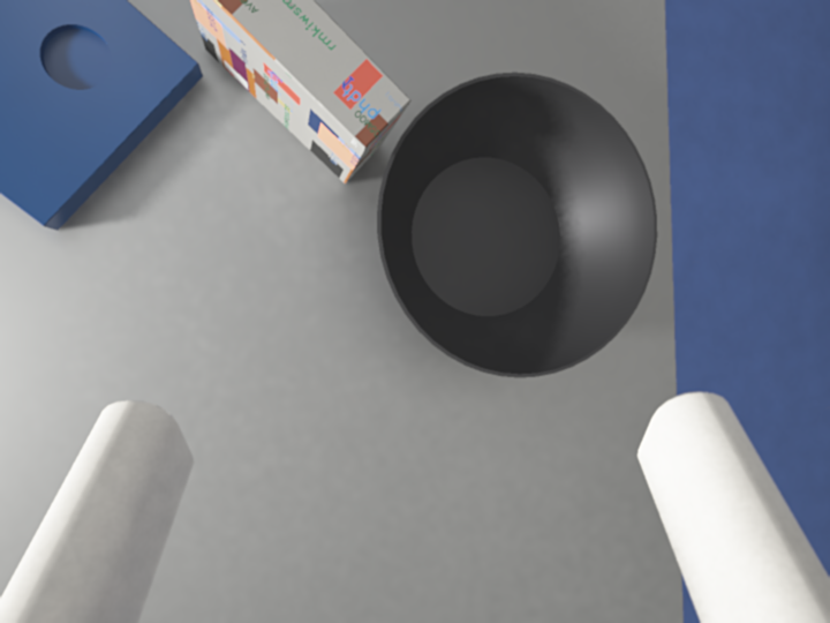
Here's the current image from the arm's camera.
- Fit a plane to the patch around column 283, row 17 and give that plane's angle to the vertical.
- 90°
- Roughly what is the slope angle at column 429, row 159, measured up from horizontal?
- 56°
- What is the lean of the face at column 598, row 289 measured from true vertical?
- 29°
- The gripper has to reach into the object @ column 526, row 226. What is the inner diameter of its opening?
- 15 centimeters
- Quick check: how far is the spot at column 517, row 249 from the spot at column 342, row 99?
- 14 centimeters
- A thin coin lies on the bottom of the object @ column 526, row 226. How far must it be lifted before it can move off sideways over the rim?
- 5 centimeters
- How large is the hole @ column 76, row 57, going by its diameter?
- 3 centimeters
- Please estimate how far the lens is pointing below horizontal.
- 76°
